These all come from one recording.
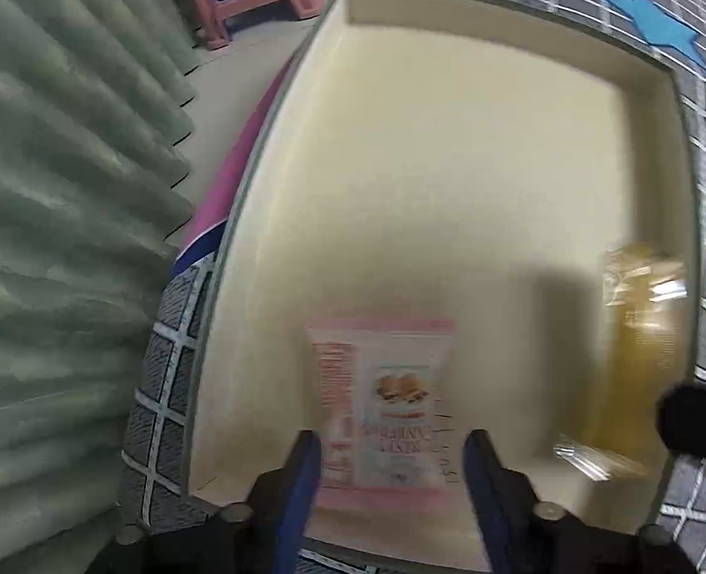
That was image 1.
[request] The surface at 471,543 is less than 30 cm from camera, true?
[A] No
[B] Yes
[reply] [B] Yes
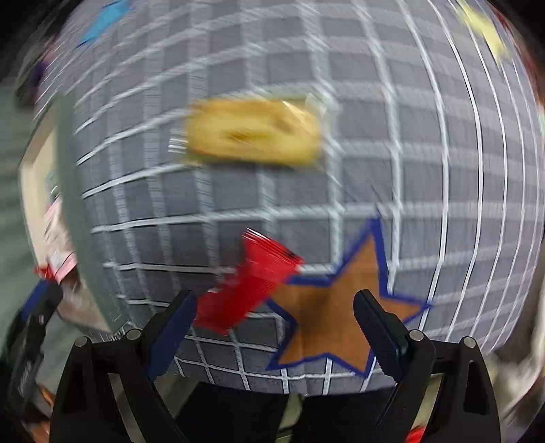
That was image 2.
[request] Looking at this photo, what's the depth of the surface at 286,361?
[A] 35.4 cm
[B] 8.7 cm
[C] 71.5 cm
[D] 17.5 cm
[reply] [D] 17.5 cm
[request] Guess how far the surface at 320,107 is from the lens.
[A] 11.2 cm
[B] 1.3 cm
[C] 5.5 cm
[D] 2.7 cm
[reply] [A] 11.2 cm
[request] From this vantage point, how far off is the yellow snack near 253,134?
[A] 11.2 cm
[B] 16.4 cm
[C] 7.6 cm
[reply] [A] 11.2 cm
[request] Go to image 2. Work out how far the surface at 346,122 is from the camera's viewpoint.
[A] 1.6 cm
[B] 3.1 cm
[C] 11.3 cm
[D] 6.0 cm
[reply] [C] 11.3 cm
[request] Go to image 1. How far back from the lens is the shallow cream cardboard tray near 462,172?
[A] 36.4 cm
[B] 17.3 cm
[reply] [B] 17.3 cm
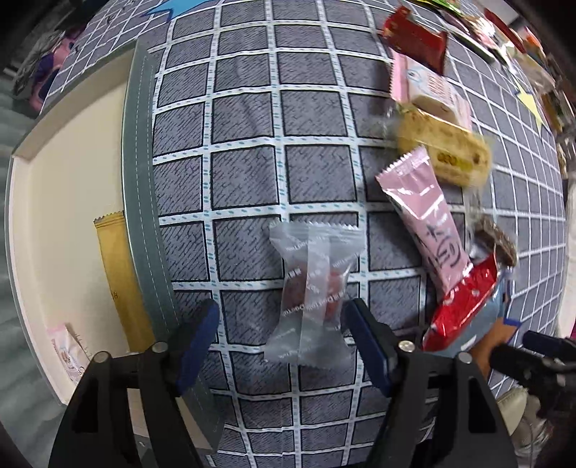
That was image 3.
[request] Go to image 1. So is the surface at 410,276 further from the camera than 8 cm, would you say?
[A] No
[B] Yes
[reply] [B] Yes
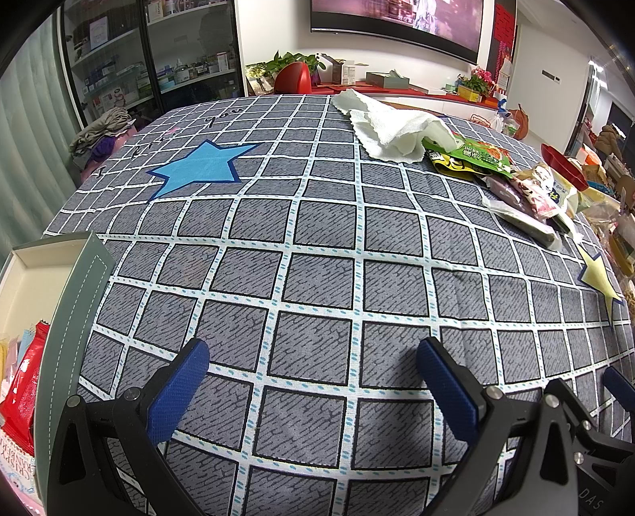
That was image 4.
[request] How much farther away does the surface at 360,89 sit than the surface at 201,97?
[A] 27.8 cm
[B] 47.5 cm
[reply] [A] 27.8 cm
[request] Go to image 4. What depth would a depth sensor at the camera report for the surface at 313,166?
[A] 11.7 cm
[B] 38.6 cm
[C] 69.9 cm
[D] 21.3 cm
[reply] [D] 21.3 cm
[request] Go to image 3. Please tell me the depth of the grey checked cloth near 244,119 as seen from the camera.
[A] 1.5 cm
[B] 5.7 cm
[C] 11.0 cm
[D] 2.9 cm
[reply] [C] 11.0 cm
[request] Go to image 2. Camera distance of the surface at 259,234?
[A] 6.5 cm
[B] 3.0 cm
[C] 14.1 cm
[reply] [C] 14.1 cm
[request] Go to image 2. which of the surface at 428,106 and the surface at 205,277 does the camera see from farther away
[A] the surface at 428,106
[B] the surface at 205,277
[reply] [B] the surface at 205,277
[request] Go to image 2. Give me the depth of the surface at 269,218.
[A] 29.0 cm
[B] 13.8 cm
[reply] [B] 13.8 cm
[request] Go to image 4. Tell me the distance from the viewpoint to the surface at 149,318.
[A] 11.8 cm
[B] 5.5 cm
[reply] [A] 11.8 cm
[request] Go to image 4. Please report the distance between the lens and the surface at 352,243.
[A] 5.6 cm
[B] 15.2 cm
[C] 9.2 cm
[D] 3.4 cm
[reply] [B] 15.2 cm
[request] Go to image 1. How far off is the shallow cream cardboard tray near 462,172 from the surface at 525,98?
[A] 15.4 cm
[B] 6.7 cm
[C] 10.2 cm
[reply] [B] 6.7 cm
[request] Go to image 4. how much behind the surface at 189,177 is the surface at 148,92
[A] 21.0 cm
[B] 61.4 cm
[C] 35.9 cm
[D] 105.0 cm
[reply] [B] 61.4 cm
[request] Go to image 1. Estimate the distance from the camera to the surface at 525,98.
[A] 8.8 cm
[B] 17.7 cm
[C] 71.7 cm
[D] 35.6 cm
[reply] [B] 17.7 cm
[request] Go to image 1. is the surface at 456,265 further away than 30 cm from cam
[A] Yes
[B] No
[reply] [B] No
